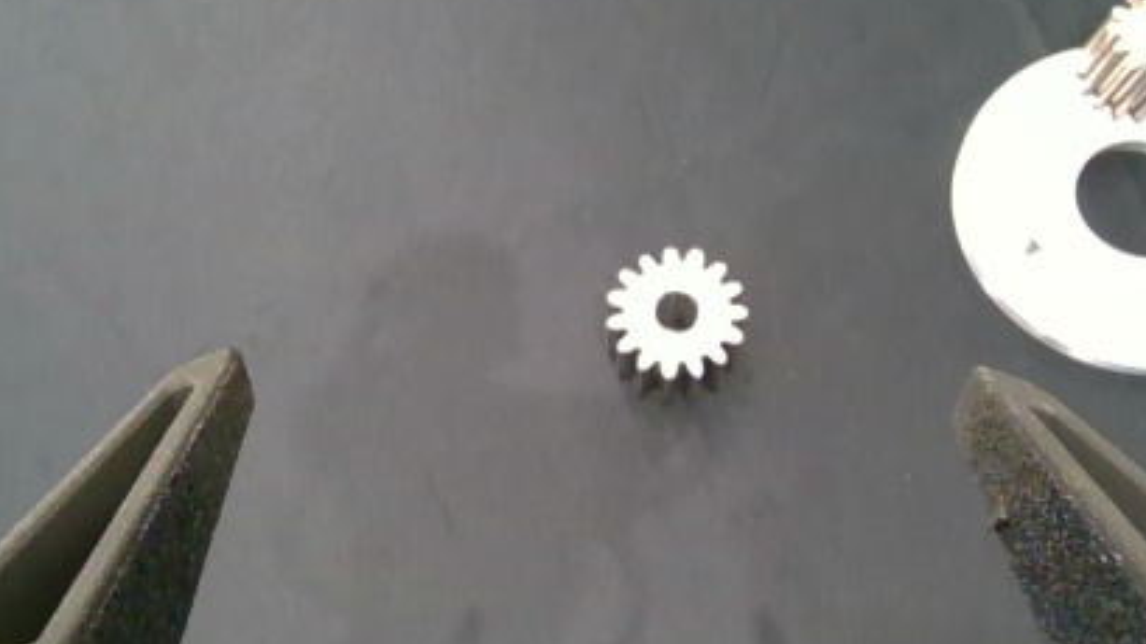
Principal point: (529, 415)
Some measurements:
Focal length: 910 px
What is the position of the small gear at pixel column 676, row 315 in centimeters, measured from the camera along the axes x forward, y right, z down? (34.5, 5.6, -3.9)
